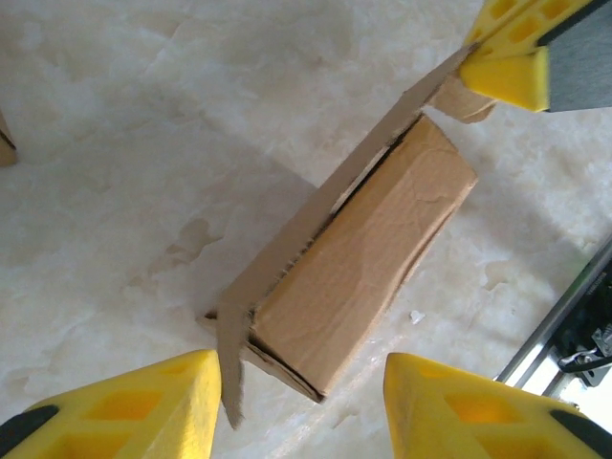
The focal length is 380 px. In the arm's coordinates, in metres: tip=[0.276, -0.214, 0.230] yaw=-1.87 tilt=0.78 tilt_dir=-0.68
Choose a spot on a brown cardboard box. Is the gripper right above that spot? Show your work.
Brown cardboard box: pixel (302, 306)
Spot straight below the gripper: (246, 354)
Gap right in the image ≈ 0.021 m
Gap up in the image ≈ 0.019 m
Image right, in the arm's axes = (cos(yaw), sin(yaw)) = (cos(-1.87), sin(-1.87)) = (-0.295, -0.956)
Image up, in the arm's axes = (-sin(yaw), cos(yaw)) = (0.956, -0.295)
Move = gap right × image right + gap up × image up = 0.021 × (-0.295, -0.956) + 0.019 × (0.956, -0.295) = (0.012, -0.026) m
Goal = tip + move = (0.276, -0.214) + (0.012, -0.026) = (0.288, -0.240) m
Length of the move = √(0.012² + (-0.026)²) = 0.029 m
Lined up (within 0.02 m)? 0.029 ≥ 0.02, so no
